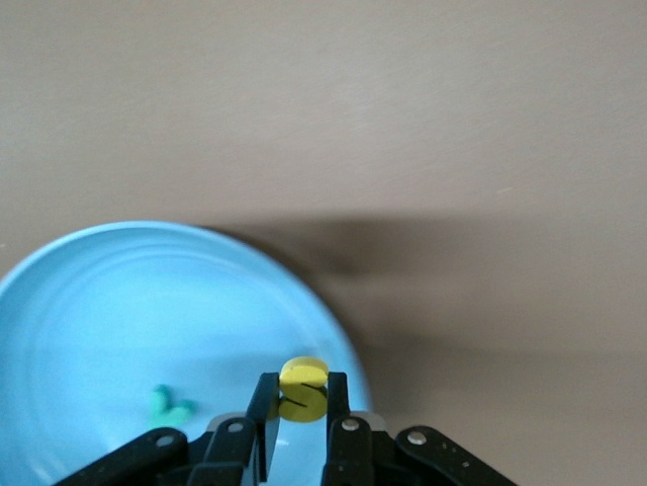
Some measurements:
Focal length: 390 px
[request] Can you tell if the point at 139,174 is more than 6 inches away from the camera?
[reply] yes
[request] Measure the straight-line distance from the point at 426,220 to the point at 191,415.
[reply] about 6.2 inches
[request] Checking: how far is the point at 421,389 from my camera right now?
[reply] about 8.0 inches
[request] how far away is the point at 361,24 from the camera in this shot
[reply] about 6.8 inches
[request] Estimate depth: the point at 573,306.
[reply] about 7.5 inches
